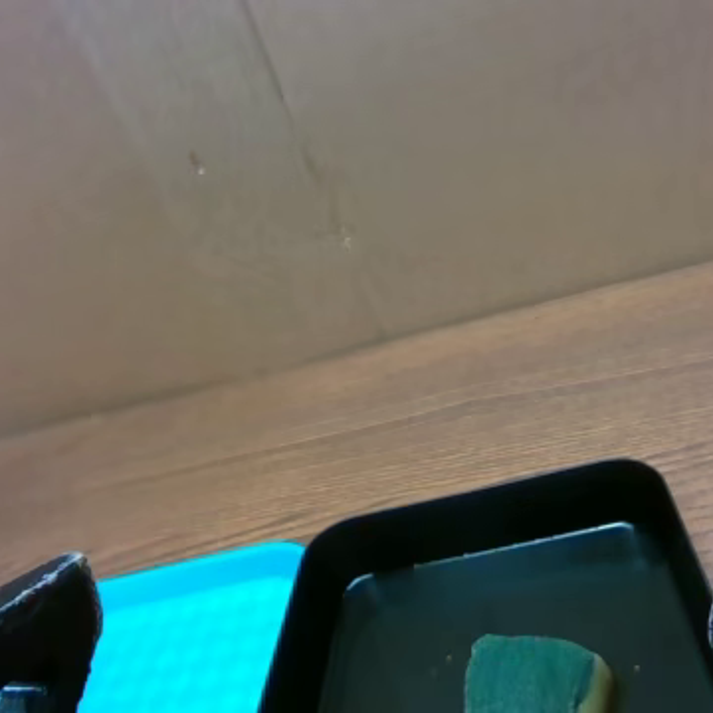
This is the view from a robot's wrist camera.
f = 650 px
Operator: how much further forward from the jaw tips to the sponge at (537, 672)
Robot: Close to 100 millimeters.
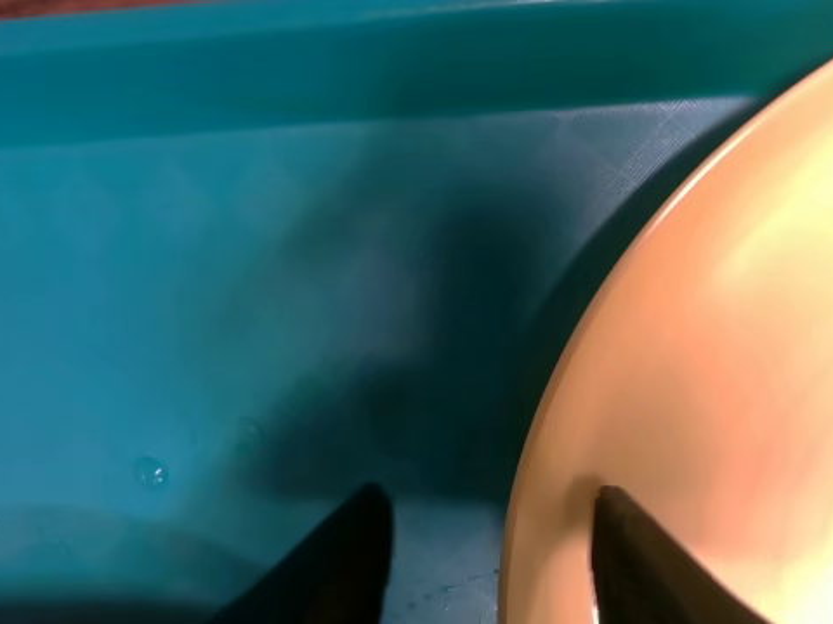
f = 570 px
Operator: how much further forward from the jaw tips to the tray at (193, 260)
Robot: Close to 27 millimeters.
